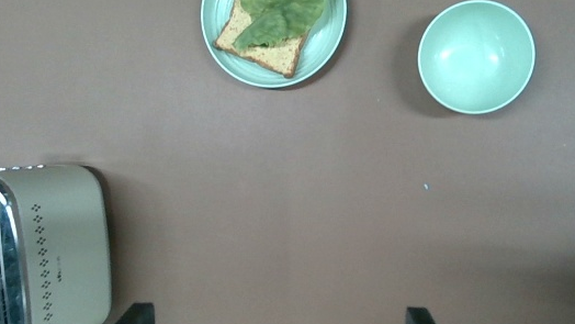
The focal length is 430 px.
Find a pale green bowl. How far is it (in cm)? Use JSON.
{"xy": [475, 48], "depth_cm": 54.2}
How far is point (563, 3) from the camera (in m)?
0.537
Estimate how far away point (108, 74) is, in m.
0.627
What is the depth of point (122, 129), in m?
0.630
